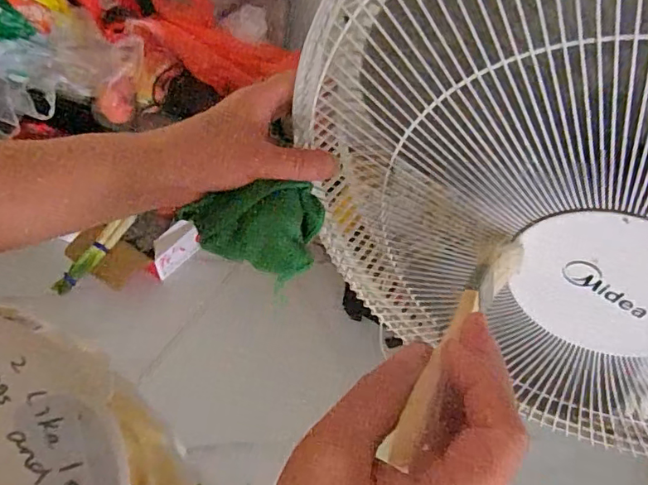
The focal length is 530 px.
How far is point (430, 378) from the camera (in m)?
0.237
